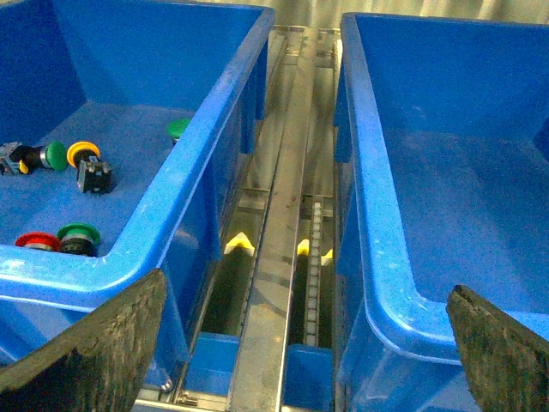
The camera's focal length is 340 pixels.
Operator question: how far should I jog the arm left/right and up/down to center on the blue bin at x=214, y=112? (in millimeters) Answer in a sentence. Move 51 millimetres to the left and 9 millimetres up to align with the blue bin at x=214, y=112.
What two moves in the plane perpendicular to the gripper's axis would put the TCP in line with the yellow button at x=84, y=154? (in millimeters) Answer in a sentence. To center the yellow button at x=84, y=154 on the tool axis, the gripper moves 253 millimetres to the left and 85 millimetres down.
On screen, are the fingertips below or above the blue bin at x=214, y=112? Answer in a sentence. The fingertips appear below the blue bin at x=214, y=112 in the camera image.
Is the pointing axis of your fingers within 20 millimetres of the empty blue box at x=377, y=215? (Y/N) N
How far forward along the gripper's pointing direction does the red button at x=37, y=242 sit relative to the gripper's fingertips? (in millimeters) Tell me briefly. 192 millimetres forward.
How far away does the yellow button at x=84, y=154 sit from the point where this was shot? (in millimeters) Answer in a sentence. It's roughly 437 millimetres from the lens.
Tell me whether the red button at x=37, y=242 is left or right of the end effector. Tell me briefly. Left, I think.
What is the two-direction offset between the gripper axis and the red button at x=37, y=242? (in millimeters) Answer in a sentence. Aligning the claw with the red button at x=37, y=242 in the gripper's own frame takes 238 millimetres to the left and 120 millimetres down.
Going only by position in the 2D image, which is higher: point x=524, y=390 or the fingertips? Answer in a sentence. In the 2D image, the fingertips appear higher than point x=524, y=390.
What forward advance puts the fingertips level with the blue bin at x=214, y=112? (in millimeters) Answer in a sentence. The blue bin at x=214, y=112 is 170 millimetres ahead.
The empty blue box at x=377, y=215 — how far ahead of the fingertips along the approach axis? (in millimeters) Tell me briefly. About 70 millimetres, forward only.
